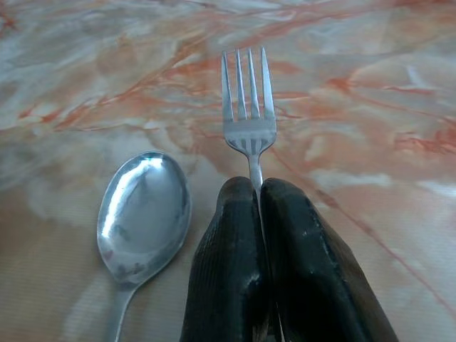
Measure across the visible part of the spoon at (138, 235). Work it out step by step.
Real size ≈ 7.8 cm
Edge pixels: (110, 319), (165, 155)
Apparent size = √((165 - 110)² + (319 - 155)²) = 173 px
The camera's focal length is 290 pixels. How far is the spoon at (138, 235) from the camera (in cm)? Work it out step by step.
Distance from the camera = focal length × real size / apparent size = 290 × 7.8 / 173 = 13.1 cm
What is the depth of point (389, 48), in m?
0.23
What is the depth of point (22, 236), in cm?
13.5
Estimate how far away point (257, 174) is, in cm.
12.3
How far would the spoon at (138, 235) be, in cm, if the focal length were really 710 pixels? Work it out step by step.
Distance from the camera = focal length × real size / apparent size = 710 × 7.8 / 173 = 32.0 cm
